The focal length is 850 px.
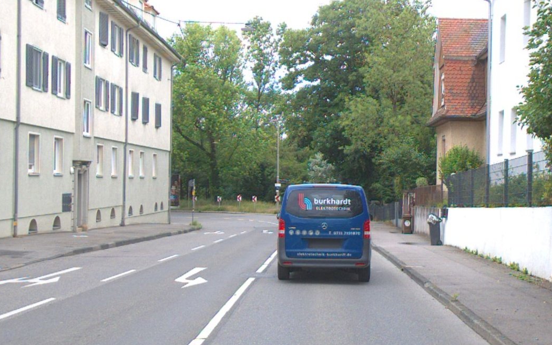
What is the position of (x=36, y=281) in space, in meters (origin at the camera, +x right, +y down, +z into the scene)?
(-4.74, 2.06, 16.97)

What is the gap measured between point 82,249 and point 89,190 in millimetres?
13205

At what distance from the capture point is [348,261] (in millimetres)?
15818

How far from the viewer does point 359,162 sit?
6265cm

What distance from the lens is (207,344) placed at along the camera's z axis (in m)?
9.21

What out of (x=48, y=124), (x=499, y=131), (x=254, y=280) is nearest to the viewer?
(x=254, y=280)

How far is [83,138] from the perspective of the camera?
36634 mm

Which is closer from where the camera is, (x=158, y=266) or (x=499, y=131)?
(x=158, y=266)

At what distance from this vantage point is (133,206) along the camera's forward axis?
47.8 meters

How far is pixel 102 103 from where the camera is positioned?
135 feet

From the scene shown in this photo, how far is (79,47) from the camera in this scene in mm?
36310

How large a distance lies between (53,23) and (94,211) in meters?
9.60

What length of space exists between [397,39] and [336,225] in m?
39.6

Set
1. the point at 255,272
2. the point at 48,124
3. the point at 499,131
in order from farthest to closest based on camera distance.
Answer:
the point at 48,124
the point at 499,131
the point at 255,272

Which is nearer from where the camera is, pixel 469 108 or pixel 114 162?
pixel 469 108

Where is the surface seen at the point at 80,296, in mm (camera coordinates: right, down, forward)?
(-3258, 1963, 14245)

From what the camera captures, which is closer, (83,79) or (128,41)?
(83,79)

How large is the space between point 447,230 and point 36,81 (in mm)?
15835

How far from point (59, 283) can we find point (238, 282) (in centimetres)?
343

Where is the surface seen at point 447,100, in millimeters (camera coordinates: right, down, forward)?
(7788, -3114, 38253)

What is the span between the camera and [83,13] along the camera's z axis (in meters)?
36.5

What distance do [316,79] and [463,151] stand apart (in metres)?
27.3

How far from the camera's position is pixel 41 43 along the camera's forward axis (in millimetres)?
31786
